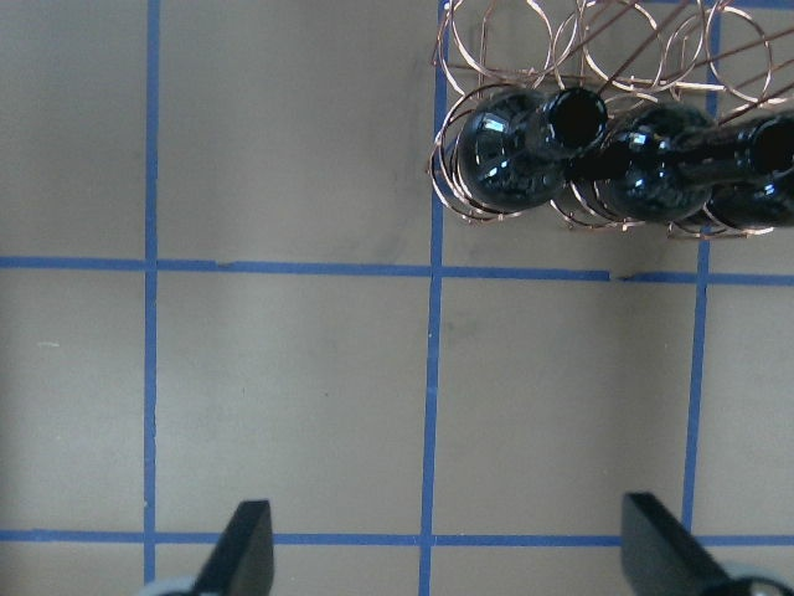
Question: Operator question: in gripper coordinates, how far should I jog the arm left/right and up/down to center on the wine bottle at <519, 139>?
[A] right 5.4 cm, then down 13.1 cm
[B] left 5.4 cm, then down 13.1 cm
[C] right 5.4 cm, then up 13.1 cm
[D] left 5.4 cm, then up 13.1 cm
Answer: [C]

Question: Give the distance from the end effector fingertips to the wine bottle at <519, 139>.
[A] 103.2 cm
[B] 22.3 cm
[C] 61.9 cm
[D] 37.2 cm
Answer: [B]

